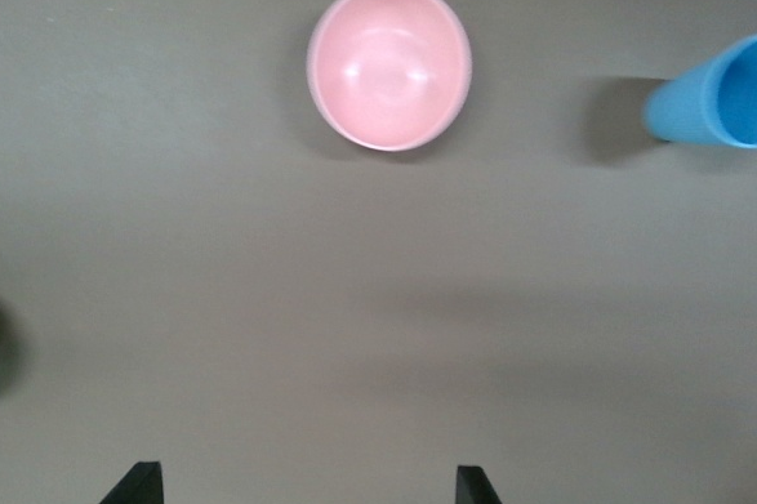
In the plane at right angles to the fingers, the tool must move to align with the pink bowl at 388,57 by 5.2 centimetres to the right and 24.4 centimetres up.
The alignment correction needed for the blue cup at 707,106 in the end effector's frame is 29.8 centimetres to the right and 18.1 centimetres up.
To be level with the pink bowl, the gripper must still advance 32.8 centimetres.
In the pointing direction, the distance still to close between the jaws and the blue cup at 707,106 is 24.7 centimetres.
